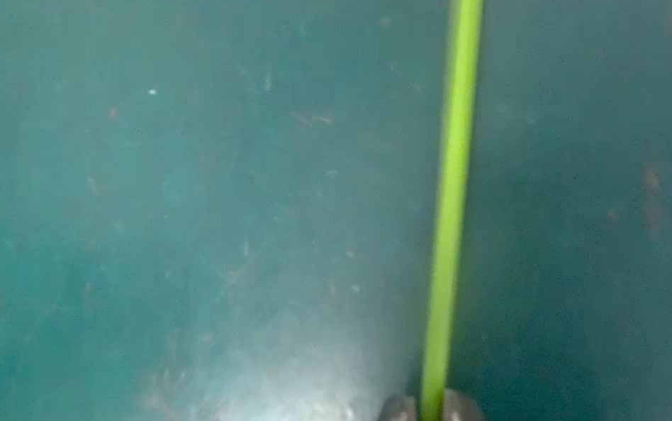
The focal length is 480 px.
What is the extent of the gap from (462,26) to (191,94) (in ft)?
0.214

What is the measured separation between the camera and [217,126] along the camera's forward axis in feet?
0.381

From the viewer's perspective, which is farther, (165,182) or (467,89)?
(165,182)

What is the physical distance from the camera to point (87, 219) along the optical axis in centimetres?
12.6

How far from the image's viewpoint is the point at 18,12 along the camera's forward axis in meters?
0.134

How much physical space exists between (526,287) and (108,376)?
0.318 feet

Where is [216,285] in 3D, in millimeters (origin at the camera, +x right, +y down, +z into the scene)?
(-26, 15, 116)

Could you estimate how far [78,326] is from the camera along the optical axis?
12.7 cm

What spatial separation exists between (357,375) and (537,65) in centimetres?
7.2

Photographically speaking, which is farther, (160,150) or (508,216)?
(160,150)

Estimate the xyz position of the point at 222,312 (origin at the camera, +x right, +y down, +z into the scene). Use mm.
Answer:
(-24, 21, 115)

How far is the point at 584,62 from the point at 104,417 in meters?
0.130

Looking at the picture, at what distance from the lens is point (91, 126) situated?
0.127 m

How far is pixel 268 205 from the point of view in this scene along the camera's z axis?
4.42 inches

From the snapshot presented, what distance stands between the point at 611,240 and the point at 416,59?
0.177ft

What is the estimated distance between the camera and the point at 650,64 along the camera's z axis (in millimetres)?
86

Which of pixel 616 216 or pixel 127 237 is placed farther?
pixel 127 237

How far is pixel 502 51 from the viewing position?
0.096 m

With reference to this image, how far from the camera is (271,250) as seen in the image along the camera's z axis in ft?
0.367

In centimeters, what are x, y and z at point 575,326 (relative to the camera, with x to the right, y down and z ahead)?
(4.8, 2.2, 9.2)

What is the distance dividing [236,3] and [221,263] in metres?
0.057
